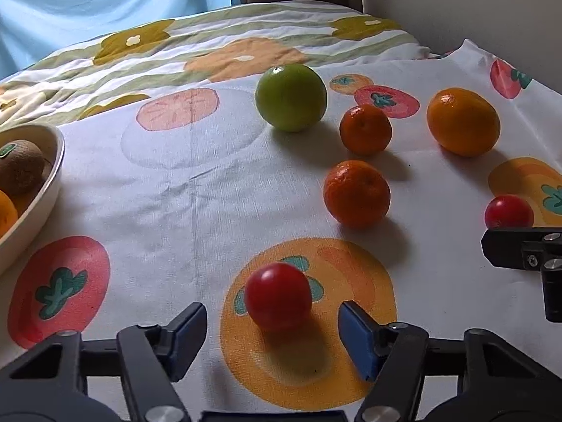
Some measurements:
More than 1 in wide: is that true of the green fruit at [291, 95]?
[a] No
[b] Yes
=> [b] Yes
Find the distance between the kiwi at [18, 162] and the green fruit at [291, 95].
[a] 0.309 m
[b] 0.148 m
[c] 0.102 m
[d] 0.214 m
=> [d] 0.214 m
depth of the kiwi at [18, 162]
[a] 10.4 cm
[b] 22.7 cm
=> [b] 22.7 cm
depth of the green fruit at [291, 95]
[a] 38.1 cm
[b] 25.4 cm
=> [b] 25.4 cm
